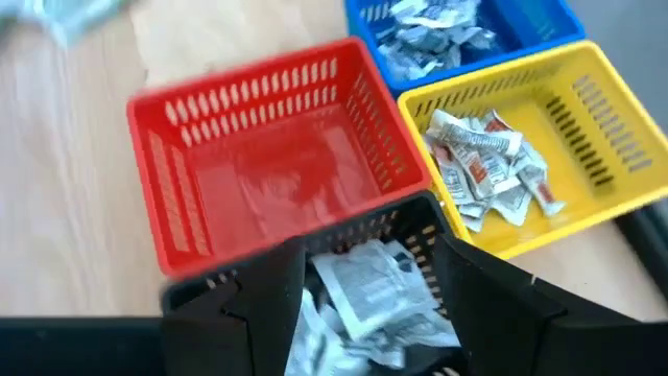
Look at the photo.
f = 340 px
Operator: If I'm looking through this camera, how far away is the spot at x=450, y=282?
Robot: 9.3 centimeters
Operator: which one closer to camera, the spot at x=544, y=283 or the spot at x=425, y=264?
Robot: the spot at x=544, y=283
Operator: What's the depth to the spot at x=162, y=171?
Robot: 20.1 centimeters
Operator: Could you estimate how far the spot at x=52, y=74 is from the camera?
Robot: 26.6 centimeters
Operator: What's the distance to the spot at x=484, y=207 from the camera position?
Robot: 23.4 centimeters
